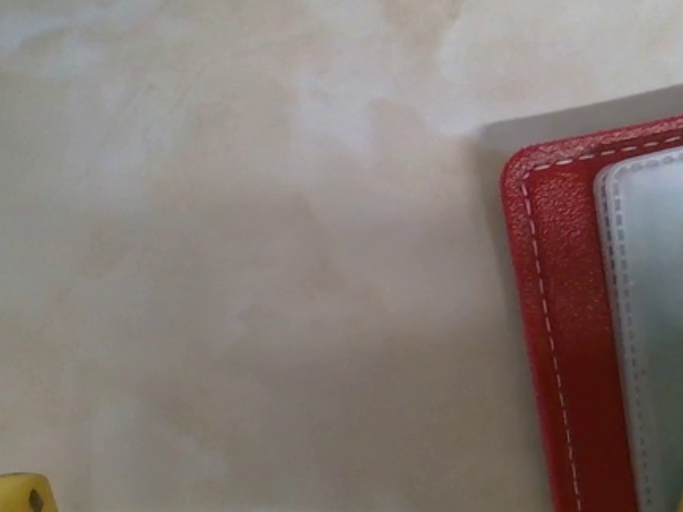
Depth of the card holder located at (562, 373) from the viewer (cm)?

9.3 cm

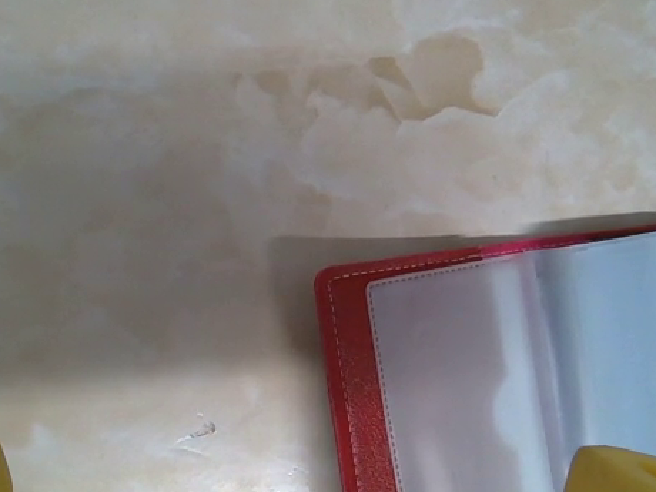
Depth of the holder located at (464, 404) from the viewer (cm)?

17.4 cm

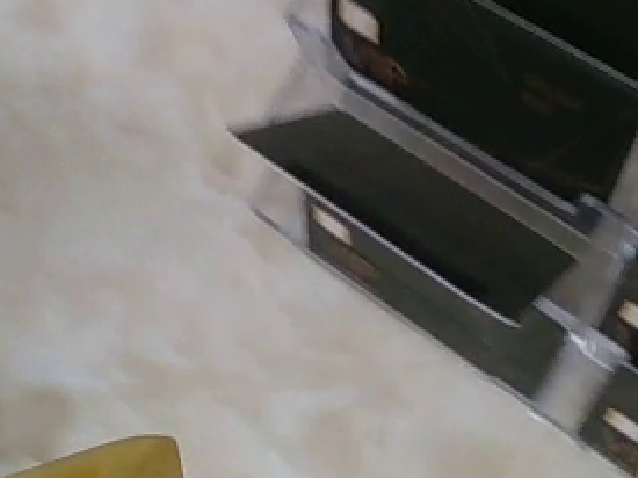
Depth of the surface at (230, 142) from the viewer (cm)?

31.0 cm

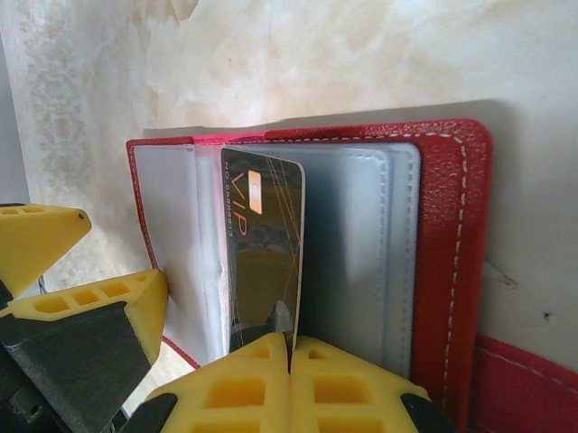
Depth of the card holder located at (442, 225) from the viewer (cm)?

6.8 cm

